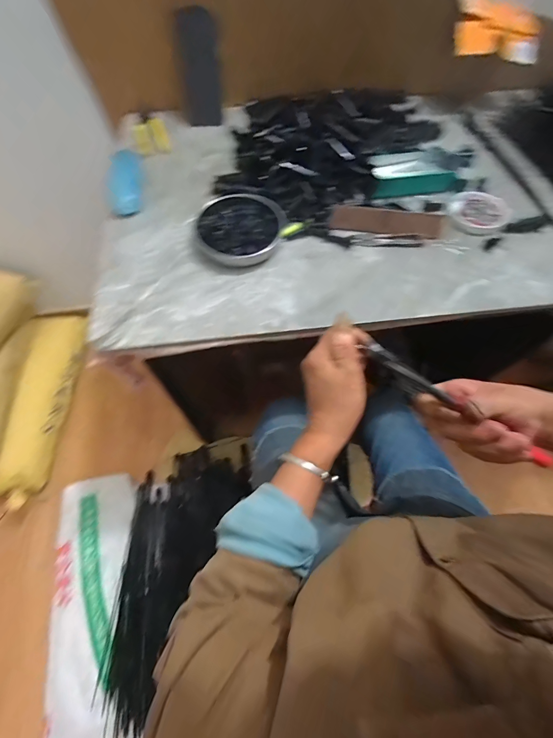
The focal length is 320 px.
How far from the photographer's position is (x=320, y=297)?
0.484 meters

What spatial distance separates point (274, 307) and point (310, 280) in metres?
0.075

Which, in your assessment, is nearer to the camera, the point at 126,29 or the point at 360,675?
the point at 360,675

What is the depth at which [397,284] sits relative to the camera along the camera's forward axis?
0.489 metres

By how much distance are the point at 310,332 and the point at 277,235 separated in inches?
7.39

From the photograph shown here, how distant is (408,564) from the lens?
242 mm

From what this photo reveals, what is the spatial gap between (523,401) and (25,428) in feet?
4.274

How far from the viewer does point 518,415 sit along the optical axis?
30.5 cm

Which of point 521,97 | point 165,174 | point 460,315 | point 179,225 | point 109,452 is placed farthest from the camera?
point 109,452

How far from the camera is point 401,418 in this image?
2.146ft

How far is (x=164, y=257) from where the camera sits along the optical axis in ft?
1.705

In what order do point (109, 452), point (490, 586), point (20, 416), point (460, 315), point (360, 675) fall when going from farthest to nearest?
point (109, 452), point (20, 416), point (460, 315), point (490, 586), point (360, 675)

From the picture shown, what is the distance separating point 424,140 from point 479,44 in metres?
0.227

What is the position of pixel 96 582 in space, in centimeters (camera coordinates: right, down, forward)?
(-53.7, 63.8, 96.5)

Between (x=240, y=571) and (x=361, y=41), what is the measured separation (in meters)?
1.203

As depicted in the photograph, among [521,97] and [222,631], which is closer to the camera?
[222,631]

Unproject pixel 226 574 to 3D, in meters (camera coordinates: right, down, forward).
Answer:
(-0.042, 0.172, 0.270)

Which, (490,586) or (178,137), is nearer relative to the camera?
(490,586)

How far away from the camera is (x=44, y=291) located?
1196 millimetres

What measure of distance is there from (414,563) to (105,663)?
1092 millimetres

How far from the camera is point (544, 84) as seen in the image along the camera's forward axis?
781 millimetres

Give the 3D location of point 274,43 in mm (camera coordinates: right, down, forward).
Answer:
(-6, -843, 835)

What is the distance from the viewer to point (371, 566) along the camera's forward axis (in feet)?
0.741
